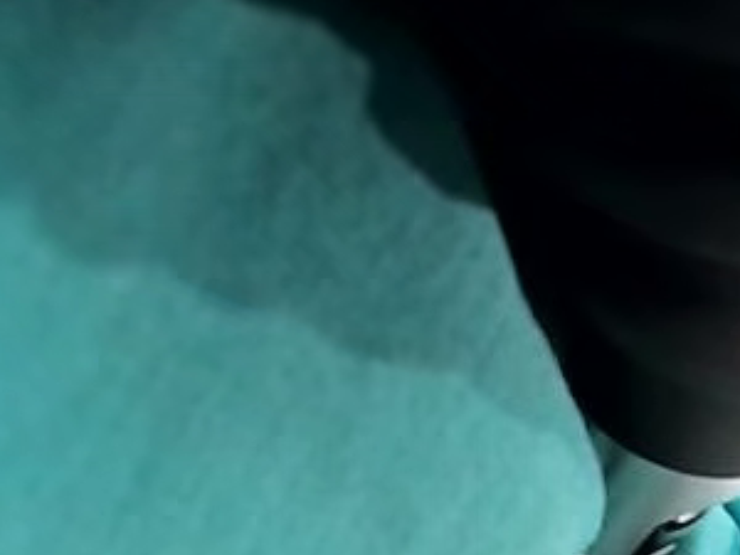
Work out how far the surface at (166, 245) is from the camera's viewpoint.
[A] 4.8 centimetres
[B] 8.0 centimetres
B
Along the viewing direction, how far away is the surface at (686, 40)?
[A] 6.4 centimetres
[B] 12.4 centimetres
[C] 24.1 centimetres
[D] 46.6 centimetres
A
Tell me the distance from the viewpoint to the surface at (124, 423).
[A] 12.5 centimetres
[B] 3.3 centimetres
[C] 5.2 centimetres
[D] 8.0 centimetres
D
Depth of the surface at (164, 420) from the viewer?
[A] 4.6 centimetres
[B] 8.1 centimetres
B
